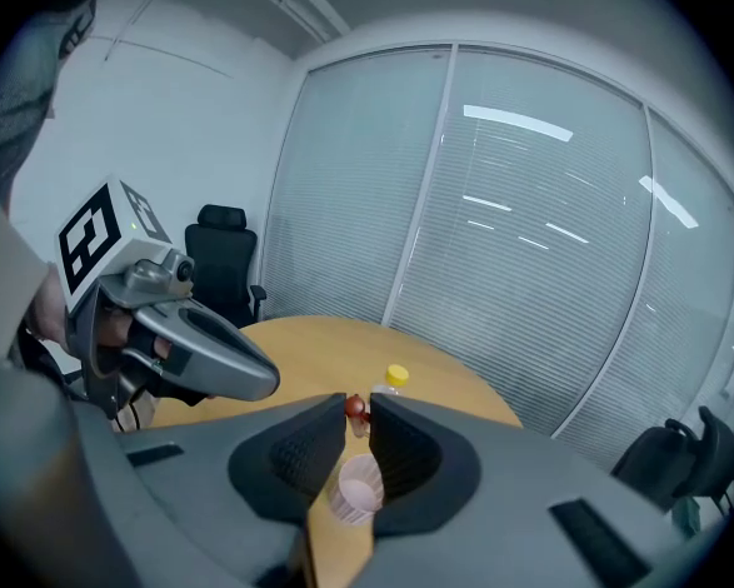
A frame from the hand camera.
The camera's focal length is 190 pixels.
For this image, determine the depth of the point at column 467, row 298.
804 mm

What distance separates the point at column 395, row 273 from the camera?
948 mm

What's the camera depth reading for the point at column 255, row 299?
1090 mm

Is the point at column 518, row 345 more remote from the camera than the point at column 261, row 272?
nope

